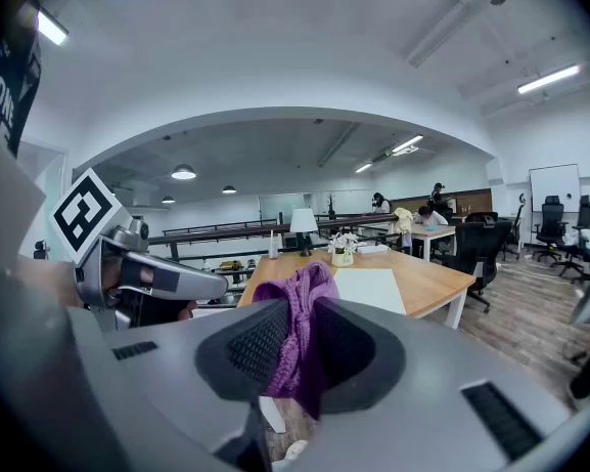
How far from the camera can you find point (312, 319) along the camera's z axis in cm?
10.4

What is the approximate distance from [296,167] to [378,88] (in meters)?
4.041

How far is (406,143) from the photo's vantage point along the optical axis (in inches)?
133.32

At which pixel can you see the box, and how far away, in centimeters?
(370, 289), 49.3 centimeters

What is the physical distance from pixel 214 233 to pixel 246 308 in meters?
1.490

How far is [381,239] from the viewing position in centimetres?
156.0

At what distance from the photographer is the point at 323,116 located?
1412mm

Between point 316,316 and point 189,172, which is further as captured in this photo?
point 189,172

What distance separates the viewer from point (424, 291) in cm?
48.1

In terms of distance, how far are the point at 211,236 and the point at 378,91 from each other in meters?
2.529

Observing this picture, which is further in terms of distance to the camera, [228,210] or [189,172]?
[228,210]

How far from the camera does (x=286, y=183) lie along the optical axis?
5174 mm

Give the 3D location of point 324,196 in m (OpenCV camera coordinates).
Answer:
(1.047, -1.410, 5.287)

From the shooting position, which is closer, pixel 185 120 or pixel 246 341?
pixel 246 341

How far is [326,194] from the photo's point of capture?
17.267 feet

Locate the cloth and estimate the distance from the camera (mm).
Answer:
[304,280], 110 mm

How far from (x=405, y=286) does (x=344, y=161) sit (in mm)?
5655

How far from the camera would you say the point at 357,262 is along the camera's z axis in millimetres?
923

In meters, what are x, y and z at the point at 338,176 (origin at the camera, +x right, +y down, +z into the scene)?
(1.584, -2.139, 5.212)
